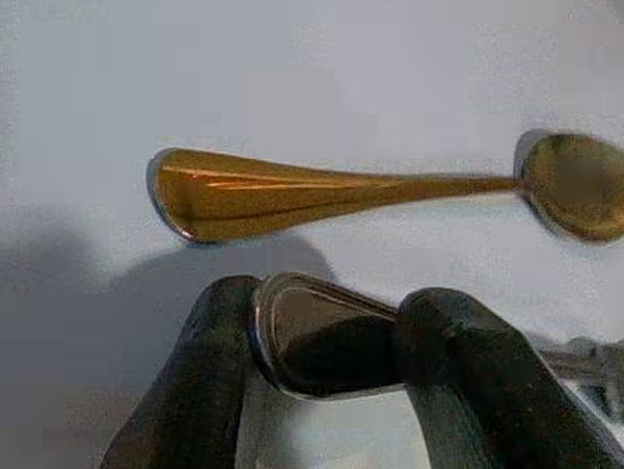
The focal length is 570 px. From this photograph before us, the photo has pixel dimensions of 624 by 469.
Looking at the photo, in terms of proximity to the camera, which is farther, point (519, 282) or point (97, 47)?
point (519, 282)

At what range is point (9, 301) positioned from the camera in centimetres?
9.2

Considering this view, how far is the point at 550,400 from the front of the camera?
6.6 centimetres

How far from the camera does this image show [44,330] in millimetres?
92

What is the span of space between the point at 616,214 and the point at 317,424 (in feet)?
0.44

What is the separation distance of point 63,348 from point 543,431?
2.87 inches

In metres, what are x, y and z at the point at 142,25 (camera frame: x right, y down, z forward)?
(-0.038, -0.046, 0.126)

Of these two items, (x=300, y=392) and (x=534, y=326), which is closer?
(x=300, y=392)

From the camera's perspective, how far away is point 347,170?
0.450 feet

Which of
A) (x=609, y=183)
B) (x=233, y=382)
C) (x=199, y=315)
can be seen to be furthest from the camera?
(x=609, y=183)

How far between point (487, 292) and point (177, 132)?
87 millimetres

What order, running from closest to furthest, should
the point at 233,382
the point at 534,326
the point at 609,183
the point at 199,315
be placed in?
the point at 233,382 < the point at 199,315 < the point at 534,326 < the point at 609,183

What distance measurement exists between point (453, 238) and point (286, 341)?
2.67 inches

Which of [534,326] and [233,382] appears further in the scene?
[534,326]

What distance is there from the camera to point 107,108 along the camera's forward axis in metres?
0.11

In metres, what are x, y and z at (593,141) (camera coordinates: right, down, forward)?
(0.093, -0.031, 0.191)

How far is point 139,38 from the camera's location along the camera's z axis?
124 mm

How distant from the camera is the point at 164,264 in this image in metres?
0.10

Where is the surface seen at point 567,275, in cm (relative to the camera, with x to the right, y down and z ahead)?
(7.5, 1.2, 16.8)

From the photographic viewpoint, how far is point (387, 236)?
135 mm

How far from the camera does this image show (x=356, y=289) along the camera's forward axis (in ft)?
0.39

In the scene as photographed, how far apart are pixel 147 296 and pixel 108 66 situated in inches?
2.02

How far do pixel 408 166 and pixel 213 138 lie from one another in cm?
5.4
